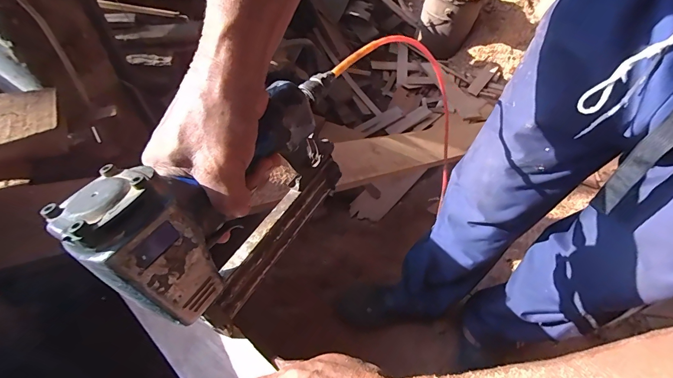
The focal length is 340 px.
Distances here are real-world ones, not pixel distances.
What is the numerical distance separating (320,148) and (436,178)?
40.44 inches

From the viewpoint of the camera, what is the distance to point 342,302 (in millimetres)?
894

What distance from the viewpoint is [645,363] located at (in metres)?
0.13

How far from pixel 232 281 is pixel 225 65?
174mm

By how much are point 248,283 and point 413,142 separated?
79.9 centimetres

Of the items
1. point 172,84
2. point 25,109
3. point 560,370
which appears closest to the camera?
point 560,370

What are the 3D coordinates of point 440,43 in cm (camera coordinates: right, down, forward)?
(58.9, -82.2, 189.8)

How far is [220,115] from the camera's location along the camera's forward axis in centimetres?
21.3

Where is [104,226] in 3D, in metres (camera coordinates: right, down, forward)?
(-0.120, 0.019, 0.174)

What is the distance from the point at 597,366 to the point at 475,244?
52.9cm

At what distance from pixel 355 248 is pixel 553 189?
58.5cm

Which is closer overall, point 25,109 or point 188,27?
point 25,109

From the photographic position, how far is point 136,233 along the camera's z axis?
0.18 metres

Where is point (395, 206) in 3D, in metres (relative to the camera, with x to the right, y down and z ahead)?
(0.198, 0.058, 1.131)

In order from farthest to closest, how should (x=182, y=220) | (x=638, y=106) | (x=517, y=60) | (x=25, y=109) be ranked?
(x=517, y=60), (x=25, y=109), (x=638, y=106), (x=182, y=220)

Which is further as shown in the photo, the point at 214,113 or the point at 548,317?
the point at 548,317

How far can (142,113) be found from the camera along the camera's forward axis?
2.597 ft

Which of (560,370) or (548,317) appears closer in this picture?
(560,370)

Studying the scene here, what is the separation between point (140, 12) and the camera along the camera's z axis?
810 mm

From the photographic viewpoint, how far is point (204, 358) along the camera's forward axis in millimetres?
296

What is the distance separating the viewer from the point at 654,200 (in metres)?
0.41

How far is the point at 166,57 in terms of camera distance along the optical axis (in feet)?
2.63

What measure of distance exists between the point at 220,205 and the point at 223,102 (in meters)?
0.07
